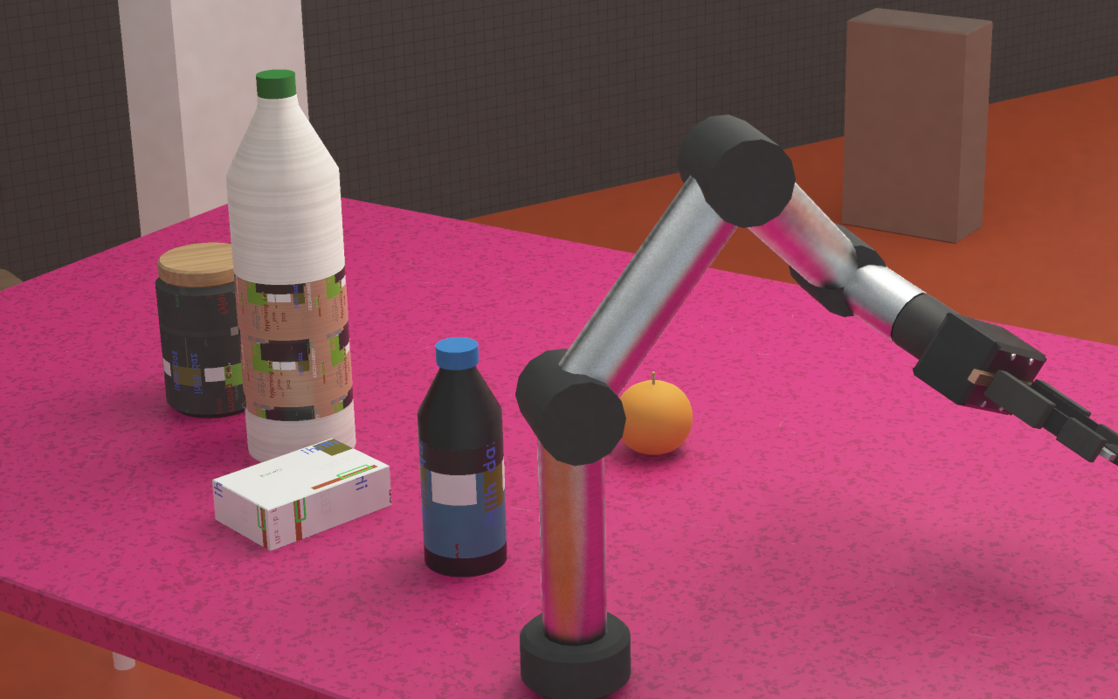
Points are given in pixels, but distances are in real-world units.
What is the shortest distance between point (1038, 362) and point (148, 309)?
3.020ft

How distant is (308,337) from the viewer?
1670 millimetres

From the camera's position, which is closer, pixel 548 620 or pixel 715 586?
pixel 548 620

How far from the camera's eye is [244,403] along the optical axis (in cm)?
180.5

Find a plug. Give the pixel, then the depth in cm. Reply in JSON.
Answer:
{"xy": [1110, 453], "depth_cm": 141.9}

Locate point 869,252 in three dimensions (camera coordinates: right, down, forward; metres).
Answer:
(0.224, -0.070, 1.536)

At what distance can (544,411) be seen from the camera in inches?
50.46

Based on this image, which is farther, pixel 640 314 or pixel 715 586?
pixel 715 586

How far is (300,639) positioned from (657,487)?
34.1 cm

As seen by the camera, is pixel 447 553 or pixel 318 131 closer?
pixel 447 553

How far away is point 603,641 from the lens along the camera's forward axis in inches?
53.55

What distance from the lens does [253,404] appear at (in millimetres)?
1703

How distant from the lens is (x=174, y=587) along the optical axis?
1518mm

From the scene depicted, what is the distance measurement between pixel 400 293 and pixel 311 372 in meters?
0.413

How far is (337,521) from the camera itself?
160.3 cm

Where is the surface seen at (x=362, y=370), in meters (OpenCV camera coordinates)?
(-0.175, 0.019, 1.897)

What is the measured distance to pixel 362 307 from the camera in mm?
2051

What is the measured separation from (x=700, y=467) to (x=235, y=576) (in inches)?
15.20
